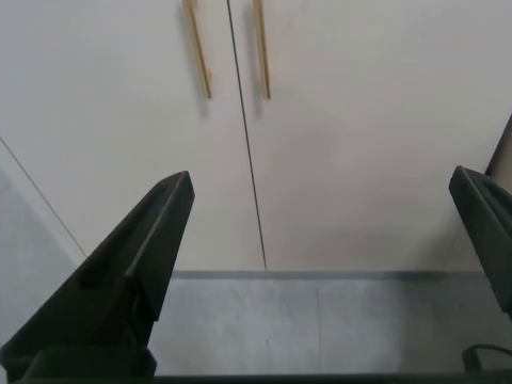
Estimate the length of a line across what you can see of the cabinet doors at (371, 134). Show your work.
True size ≈ 40.1 cm
Endpoints: (252, 134), (499, 134)
Apparent size = 499 - 252 = 247 px
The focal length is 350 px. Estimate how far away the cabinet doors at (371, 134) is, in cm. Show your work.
Distance from the camera = focal length * true size / apparent size = 350 * 40.1 / 247 = 56.8 cm
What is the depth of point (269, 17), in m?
0.423
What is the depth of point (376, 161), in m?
0.593
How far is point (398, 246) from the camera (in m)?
0.769
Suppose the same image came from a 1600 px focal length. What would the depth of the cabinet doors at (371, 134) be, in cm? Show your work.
Distance from the camera = focal length * true size / apparent size = 1600 * 40.1 / 247 = 259.8 cm
